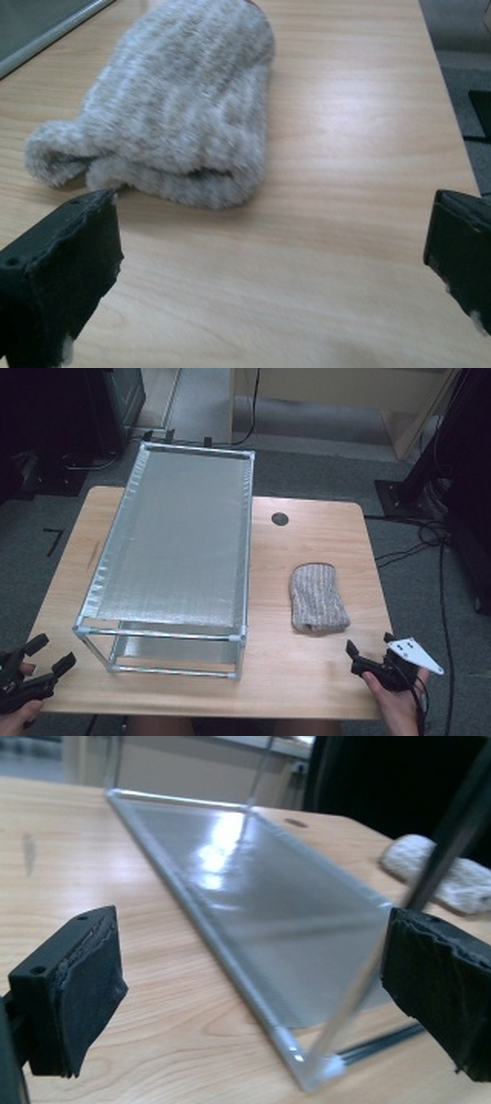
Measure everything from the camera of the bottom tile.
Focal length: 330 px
closer: the cloth at (473, 887) or the silvery shelf at (261, 890) - The silvery shelf.
the silvery shelf at (261, 890) to the cloth at (473, 887) dist - 0.322 meters.
spatial distance the spot at pixel (152, 879) to the spot at pixel (356, 865) - 0.349 meters.
closer one (the spot at pixel (356, 865), the spot at pixel (235, 900)) - The spot at pixel (235, 900).
foreground pick, the spot at pixel (152, 879) vs the spot at pixel (414, 848) - The spot at pixel (152, 879).
greater camera distance (the spot at pixel (58, 802), the spot at pixel (155, 764)) - The spot at pixel (155, 764).
